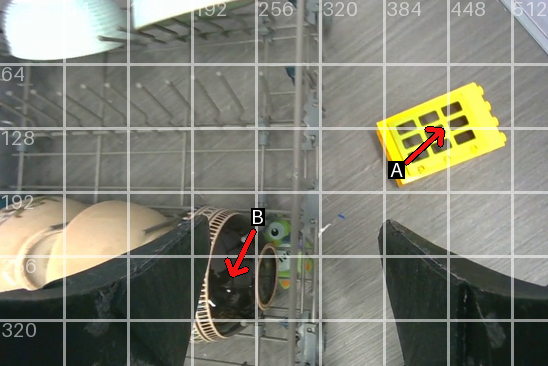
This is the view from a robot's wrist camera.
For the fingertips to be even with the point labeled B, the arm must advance nineteen millimetres.
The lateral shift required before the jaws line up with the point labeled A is one hundred thirty-two millimetres right.
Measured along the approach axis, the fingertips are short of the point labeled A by one hundred forty-nine millimetres.
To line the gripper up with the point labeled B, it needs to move forty-four millimetres left.
